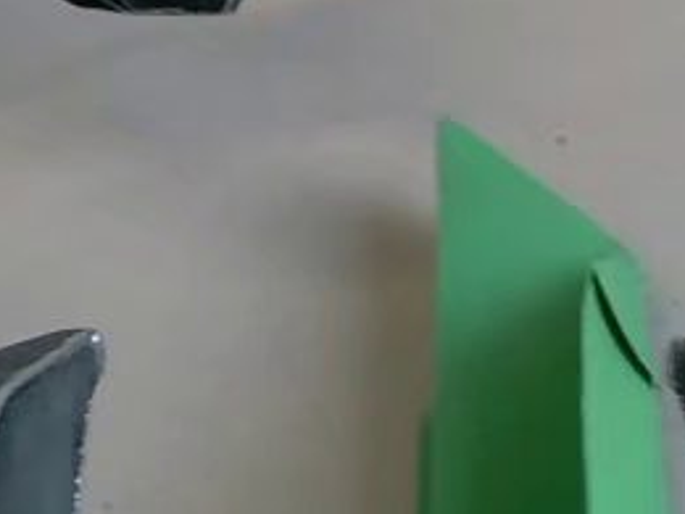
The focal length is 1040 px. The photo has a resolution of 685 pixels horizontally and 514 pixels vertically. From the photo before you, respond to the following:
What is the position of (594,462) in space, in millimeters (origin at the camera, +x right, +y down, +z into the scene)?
(40, 32, 164)

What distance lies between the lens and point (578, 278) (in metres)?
0.190

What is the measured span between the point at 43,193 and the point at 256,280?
66mm

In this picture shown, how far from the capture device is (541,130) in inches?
9.80

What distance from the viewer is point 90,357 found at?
10.2 cm

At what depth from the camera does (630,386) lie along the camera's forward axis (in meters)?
0.182

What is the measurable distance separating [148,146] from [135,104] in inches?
0.80

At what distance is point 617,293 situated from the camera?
19.1 centimetres

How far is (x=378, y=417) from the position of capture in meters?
0.199

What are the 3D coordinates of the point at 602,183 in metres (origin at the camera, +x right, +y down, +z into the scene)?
(0.058, -0.017, 0.233)

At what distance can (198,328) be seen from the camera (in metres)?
0.219

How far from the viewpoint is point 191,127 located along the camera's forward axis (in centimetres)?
27.0

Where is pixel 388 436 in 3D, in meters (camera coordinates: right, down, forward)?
(0.009, 0.034, 0.195)

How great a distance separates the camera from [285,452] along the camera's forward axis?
19.4 centimetres
